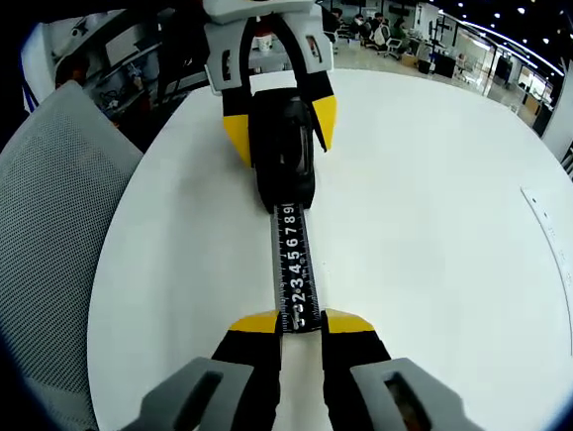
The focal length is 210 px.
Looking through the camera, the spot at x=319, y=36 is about 11.5 centimetres away.
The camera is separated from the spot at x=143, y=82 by 86.2 centimetres.
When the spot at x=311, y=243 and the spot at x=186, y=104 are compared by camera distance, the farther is the spot at x=186, y=104.
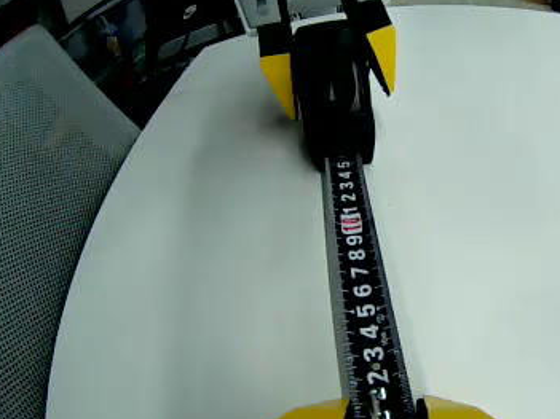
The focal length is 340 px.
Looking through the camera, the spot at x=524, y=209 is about 15.5 centimetres away.
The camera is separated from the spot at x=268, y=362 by 14.4 centimetres.
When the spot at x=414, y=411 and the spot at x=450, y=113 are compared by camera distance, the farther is the spot at x=450, y=113.
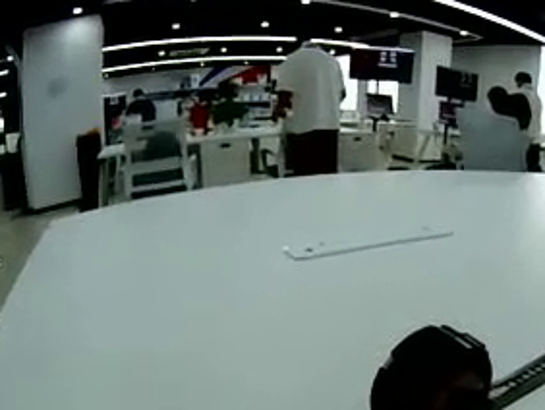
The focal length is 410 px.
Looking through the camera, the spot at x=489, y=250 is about 57.3 centimetres away.
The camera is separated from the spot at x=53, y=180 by 481.0 centimetres.
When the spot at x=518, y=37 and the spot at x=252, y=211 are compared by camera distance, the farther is the spot at x=518, y=37.
